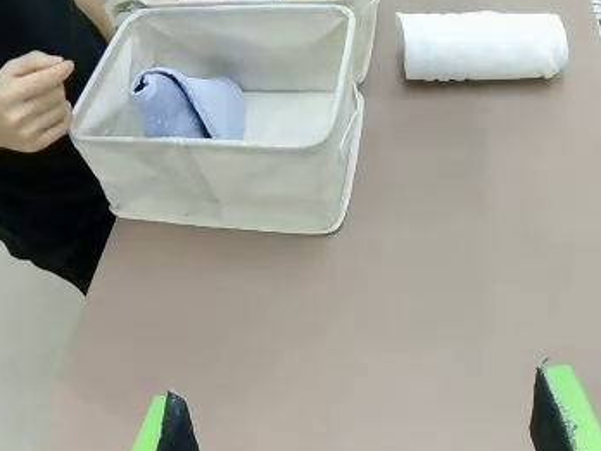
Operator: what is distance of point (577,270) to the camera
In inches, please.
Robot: Depth: 11.9 in.
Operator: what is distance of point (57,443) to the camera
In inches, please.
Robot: Depth: 11.2 in.
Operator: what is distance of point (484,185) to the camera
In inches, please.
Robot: Depth: 13.4 in.
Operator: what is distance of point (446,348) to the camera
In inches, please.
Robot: Depth: 11.5 in.
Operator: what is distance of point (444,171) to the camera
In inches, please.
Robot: Depth: 13.7 in.
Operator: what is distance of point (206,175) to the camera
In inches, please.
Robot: Depth: 12.5 in.
